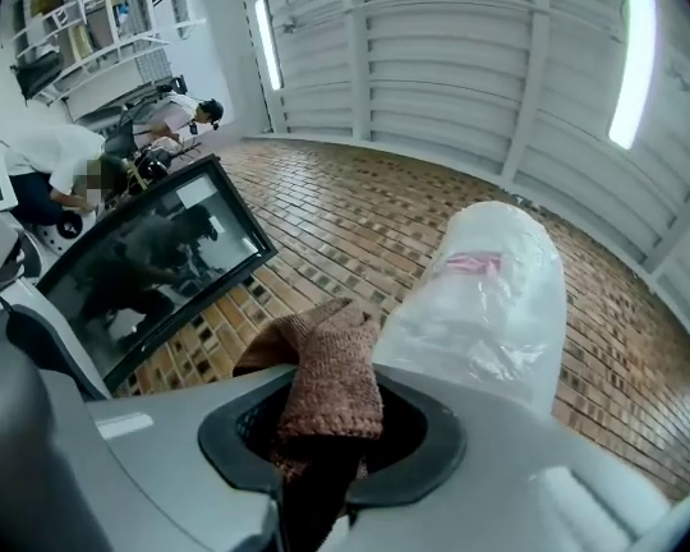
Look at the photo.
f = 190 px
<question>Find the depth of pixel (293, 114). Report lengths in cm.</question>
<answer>~227.9cm</answer>
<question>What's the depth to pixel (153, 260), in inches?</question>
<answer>~15.1in</answer>
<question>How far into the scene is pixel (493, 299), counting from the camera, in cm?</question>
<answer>~17.4cm</answer>
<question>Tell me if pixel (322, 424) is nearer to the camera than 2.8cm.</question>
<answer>no</answer>
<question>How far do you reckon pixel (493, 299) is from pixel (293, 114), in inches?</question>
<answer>~131.1in</answer>
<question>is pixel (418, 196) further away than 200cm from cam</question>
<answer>no</answer>
